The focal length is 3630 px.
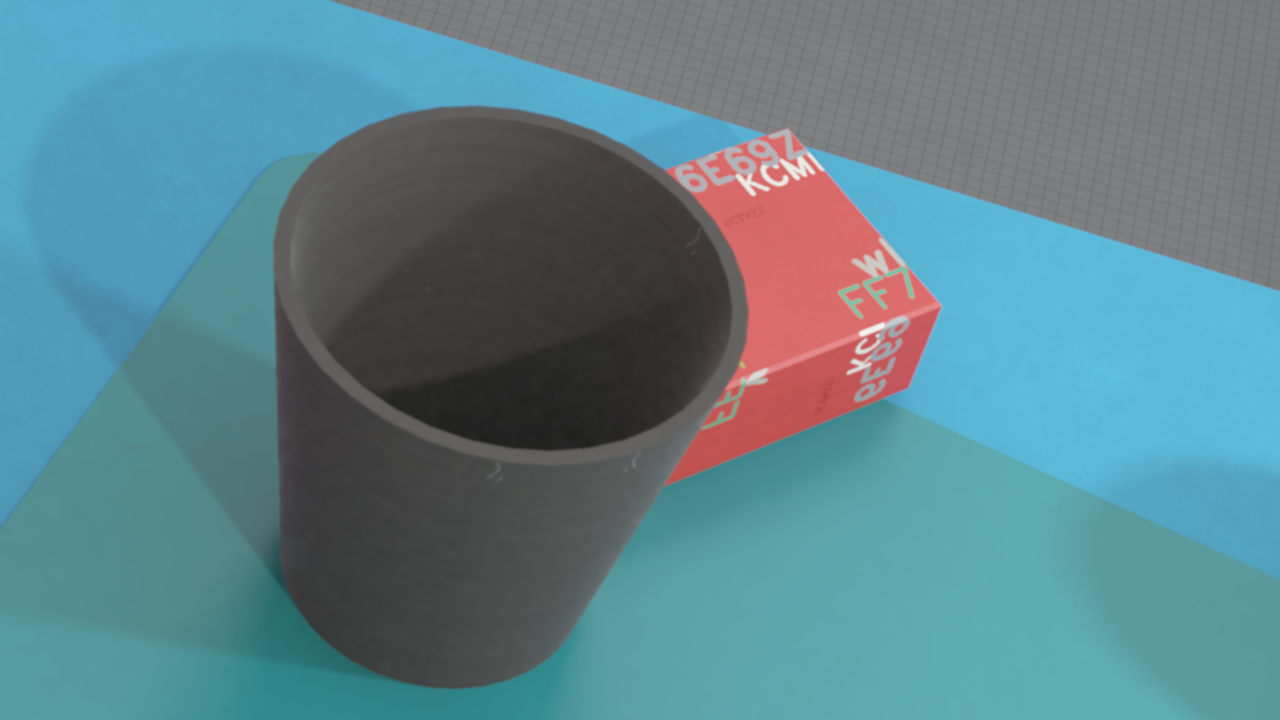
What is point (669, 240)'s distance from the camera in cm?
64.6

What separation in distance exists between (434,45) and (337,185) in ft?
0.470

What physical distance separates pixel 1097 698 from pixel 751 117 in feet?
4.061

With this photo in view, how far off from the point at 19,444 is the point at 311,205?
0.289 feet

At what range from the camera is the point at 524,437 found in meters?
0.686

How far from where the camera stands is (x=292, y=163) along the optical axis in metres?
0.738

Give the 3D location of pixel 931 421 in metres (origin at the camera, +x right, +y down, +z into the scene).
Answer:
(0.059, 0.012, 0.729)

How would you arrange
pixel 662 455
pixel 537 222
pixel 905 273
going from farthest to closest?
pixel 905 273 > pixel 537 222 > pixel 662 455

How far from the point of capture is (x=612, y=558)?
2.110ft

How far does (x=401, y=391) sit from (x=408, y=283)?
2.6 cm

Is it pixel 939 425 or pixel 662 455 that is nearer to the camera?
pixel 662 455

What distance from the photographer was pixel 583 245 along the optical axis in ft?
2.160

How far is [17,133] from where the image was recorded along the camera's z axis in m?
0.729

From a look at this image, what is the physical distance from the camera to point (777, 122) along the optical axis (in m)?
1.915

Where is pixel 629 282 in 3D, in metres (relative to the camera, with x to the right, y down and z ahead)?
(-0.002, -0.014, 0.656)

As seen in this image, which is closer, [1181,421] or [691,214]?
[691,214]

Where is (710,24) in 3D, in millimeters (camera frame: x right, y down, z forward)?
(38, -181, 1954)

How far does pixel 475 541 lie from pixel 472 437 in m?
0.078

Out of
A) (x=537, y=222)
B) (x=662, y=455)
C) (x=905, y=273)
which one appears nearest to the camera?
(x=662, y=455)

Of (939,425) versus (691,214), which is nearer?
(691,214)

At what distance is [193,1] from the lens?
0.765 metres

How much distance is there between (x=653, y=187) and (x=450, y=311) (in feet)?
0.168

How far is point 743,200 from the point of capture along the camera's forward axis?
0.721 metres
